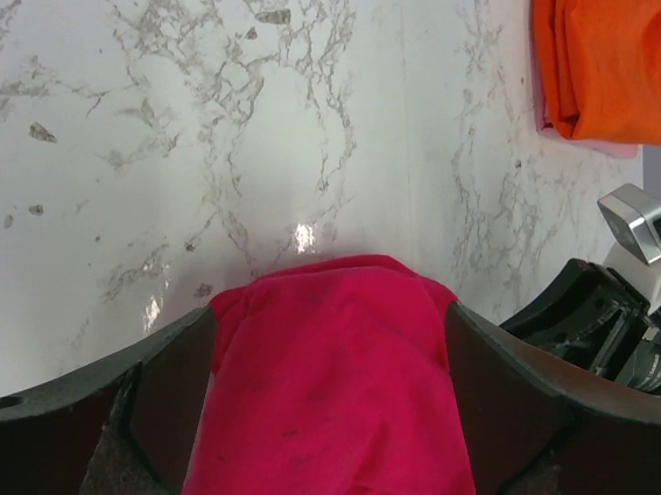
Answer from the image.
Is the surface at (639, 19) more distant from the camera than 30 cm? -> Yes.
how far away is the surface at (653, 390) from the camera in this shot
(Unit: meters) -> 0.299 m.
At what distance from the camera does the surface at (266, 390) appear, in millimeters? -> Estimated at 192 mm.
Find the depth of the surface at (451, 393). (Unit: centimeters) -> 26.7 cm.
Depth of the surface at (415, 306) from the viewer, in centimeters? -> 26.0 cm.
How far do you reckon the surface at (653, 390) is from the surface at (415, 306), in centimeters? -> Approximately 18.3 cm.
